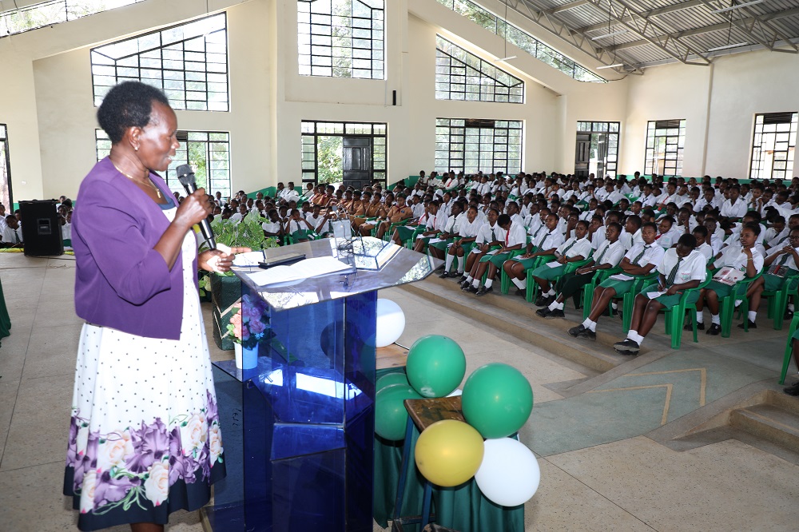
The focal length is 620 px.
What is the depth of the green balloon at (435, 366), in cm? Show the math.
Edges: (435, 335), (435, 398)
Real span ≈ 23.9 cm
Span in pixels = 398 - 335 = 63 px
Distance from the camera = focal length × real span / span in pixels = 620 × 23.9 / 63 = 235.2 cm
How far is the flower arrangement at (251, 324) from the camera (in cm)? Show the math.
Edges: (249, 294), (249, 348)
Real span ≈ 17.9 cm
Span in pixels = 348 - 294 = 54 px
Distance from the camera = focal length × real span / span in pixels = 620 × 17.9 / 54 = 205.5 cm
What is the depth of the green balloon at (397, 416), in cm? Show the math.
Edges: (397, 384), (397, 441)
Real span ≈ 21.6 cm
Span in pixels = 441 - 384 = 57 px
Distance from the camera = focal length × real span / span in pixels = 620 × 21.6 / 57 = 234.9 cm
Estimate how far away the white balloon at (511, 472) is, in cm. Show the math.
Edges: (507, 437), (507, 506)
Real span ≈ 21.8 cm
Span in pixels = 506 - 437 = 69 px
Distance from the camera = focal length × real span / span in pixels = 620 × 21.8 / 69 = 195.9 cm
